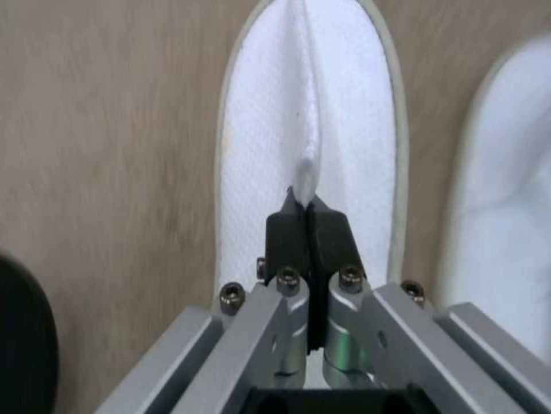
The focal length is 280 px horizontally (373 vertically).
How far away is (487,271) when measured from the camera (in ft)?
0.710

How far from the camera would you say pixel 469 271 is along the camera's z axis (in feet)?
0.719

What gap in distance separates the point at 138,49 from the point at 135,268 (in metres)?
0.261

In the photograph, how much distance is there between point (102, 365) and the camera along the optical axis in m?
0.278

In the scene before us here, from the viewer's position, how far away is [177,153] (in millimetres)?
340

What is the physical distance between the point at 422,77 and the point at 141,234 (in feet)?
1.130

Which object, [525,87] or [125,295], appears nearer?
[525,87]

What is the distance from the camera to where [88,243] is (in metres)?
0.326

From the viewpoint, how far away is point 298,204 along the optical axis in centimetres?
13.6

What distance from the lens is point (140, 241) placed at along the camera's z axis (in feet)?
1.027

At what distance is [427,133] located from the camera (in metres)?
0.284

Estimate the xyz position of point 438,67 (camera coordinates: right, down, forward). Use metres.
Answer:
(0.180, -0.117, 0.306)

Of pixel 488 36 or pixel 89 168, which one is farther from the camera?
pixel 89 168

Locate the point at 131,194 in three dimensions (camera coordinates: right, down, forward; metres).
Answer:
(-0.178, -0.012, 0.335)

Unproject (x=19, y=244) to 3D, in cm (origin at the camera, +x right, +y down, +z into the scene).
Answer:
(-32.5, 3.5, 34.3)

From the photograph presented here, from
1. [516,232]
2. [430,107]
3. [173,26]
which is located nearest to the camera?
[516,232]

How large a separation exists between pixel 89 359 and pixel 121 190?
14.6 cm

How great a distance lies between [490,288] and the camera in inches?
8.36

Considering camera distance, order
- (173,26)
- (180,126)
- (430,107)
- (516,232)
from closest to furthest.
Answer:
1. (516,232)
2. (430,107)
3. (180,126)
4. (173,26)

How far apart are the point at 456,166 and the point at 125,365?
354 mm

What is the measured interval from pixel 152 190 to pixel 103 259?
8.1cm

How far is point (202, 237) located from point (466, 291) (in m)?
0.246

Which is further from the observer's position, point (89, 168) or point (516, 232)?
point (89, 168)
